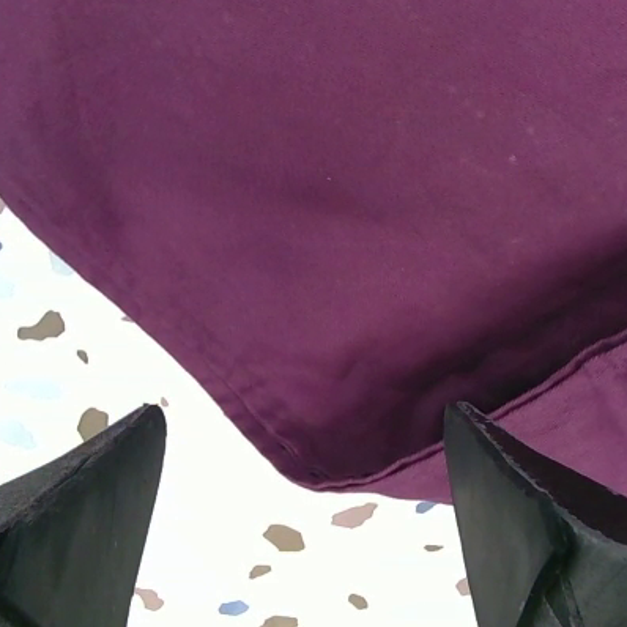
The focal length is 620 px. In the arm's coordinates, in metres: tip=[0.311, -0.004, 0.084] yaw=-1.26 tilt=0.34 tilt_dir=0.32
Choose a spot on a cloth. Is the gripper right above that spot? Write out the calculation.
Cloth: at (380, 170)
Where the gripper would land: (314, 282)
Offset right in the picture ≈ 0.021 m
Offset up in the picture ≈ 0.038 m
Picture right, in the arm's axes = (cos(yaw), sin(yaw)) = (cos(-1.26), sin(-1.26)) = (0.306, -0.952)
Picture up, in the arm's axes = (-sin(yaw), cos(yaw)) = (0.952, 0.306)
Move = offset right × picture right + offset up × picture up = 0.021 × (0.306, -0.952) + 0.038 × (0.952, 0.306) = (0.043, -0.008) m
Target = tip + move = (0.311, -0.004) + (0.043, -0.008) = (0.354, -0.012) m
Length of the move = √(0.043² + (-0.008)²) = 0.044 m
Lined up (within 0.02 m)? 0.044 ≥ 0.02, so no
